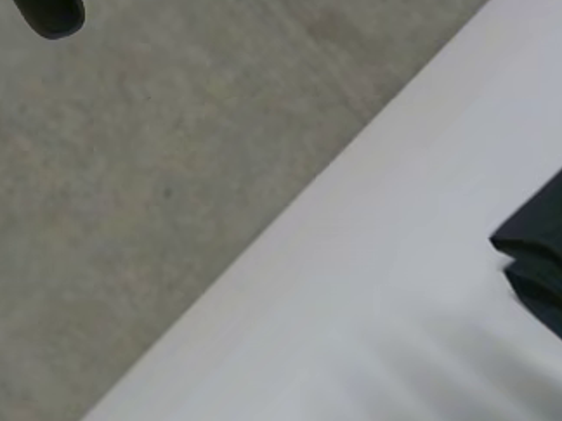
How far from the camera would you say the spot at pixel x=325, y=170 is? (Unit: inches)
Somewhere near 28.4 in.
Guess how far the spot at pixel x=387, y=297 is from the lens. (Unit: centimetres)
46.3 cm or so.
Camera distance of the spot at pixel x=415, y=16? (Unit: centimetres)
It's about 72.9 cm away.
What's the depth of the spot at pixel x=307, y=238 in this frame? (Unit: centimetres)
The spot at pixel x=307, y=238 sits about 62.9 cm away.
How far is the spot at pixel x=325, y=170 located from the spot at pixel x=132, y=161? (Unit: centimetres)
Around 19.7 cm.
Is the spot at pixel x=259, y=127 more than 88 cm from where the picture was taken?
no
